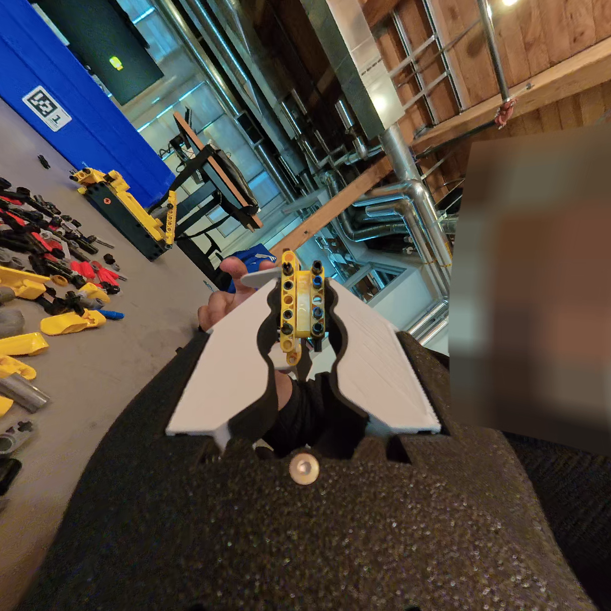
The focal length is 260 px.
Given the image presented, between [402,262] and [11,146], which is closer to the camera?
[11,146]

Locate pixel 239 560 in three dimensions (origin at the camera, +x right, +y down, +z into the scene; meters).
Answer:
(-0.010, 0.040, 0.041)

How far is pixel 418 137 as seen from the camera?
298.0cm

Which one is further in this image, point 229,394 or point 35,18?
point 35,18

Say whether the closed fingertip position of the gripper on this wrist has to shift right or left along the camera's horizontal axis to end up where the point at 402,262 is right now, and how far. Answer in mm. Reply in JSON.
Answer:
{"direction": "right", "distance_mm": 1381}

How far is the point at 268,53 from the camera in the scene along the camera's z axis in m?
3.94

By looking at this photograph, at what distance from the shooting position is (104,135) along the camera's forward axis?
1.187 ft

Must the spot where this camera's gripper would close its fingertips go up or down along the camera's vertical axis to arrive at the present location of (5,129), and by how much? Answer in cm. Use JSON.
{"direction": "up", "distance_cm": 16.9}

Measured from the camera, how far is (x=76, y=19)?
3.96 metres

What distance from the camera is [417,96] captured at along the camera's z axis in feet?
8.13

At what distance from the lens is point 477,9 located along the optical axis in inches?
78.50

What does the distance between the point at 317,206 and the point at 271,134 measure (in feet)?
5.27

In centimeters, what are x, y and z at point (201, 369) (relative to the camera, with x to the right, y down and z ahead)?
(-3.2, 2.0, 7.8)

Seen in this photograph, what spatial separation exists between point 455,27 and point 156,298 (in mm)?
3341

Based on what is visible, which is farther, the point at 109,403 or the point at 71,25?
the point at 71,25

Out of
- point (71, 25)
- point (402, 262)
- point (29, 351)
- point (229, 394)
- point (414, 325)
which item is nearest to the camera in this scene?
point (229, 394)

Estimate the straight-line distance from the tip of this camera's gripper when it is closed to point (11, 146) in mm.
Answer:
332

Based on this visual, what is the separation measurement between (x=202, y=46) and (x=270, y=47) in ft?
6.64

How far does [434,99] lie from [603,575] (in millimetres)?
3658

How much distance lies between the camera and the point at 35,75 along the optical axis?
31.9 centimetres

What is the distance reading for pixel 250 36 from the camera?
12.210 feet

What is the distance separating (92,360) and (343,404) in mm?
152

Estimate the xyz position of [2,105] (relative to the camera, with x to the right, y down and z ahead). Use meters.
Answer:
(-0.362, -0.240, 0.307)

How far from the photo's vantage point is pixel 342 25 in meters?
2.07

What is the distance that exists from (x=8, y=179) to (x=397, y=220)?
3788mm

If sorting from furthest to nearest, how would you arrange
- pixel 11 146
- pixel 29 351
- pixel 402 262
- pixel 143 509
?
1. pixel 402 262
2. pixel 11 146
3. pixel 29 351
4. pixel 143 509

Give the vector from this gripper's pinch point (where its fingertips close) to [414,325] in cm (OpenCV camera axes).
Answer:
(135.7, 26.5, 302.9)
